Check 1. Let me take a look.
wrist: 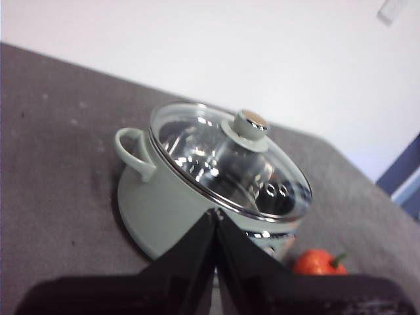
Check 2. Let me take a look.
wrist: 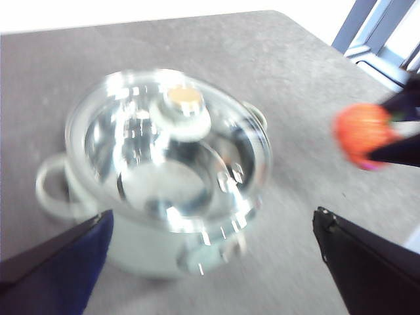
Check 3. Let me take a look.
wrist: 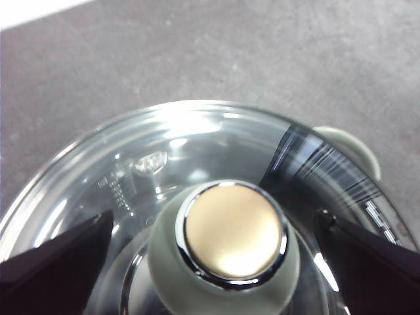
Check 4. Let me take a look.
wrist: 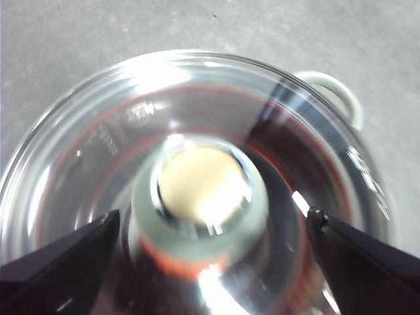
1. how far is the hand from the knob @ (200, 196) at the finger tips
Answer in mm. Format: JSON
{"estimate_mm": 12}
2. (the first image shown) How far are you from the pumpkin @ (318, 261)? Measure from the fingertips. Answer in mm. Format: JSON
{"estimate_mm": 374}
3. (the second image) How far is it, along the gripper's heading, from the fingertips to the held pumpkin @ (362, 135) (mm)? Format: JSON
{"estimate_mm": 166}
